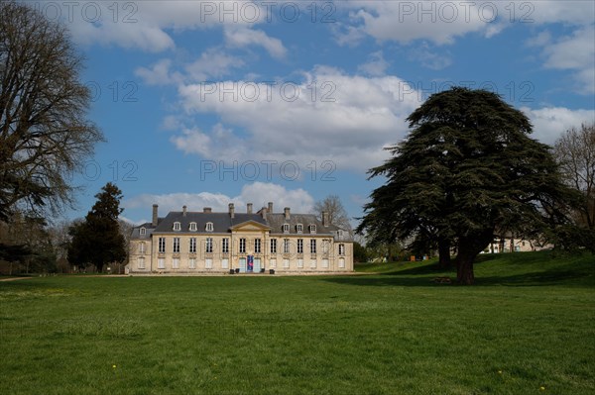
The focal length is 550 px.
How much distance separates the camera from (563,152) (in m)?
41.7

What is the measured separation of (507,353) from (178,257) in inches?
2681

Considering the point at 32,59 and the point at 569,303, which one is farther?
the point at 32,59

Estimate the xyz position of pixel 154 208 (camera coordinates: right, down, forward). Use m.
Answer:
(-19.69, 1.50, 75.19)

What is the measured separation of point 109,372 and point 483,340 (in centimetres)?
612

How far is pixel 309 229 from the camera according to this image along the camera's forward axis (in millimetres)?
77500

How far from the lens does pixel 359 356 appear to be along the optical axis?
27.4 ft

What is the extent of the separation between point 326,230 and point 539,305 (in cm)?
6278

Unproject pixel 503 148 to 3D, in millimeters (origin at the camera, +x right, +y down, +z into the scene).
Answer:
(11056, -2611, 29406)

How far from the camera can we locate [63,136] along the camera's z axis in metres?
25.3

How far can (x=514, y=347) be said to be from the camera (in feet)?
28.6

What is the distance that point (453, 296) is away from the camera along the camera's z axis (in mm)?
19422

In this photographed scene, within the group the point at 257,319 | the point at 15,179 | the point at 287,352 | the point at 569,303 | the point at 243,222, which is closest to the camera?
the point at 287,352

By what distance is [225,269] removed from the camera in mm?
74375

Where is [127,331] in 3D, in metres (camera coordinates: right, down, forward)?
(-3.39, 2.67, 10.91)

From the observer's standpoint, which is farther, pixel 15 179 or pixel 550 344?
pixel 15 179

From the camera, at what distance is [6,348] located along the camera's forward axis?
9312mm

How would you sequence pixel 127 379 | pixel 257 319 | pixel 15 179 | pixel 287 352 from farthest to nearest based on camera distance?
pixel 15 179 → pixel 257 319 → pixel 287 352 → pixel 127 379

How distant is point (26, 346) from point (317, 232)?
6820 centimetres

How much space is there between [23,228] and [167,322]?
56.6 feet

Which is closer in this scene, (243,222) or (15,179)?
(15,179)

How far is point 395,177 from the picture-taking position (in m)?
31.2

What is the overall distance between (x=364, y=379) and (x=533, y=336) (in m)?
4.21
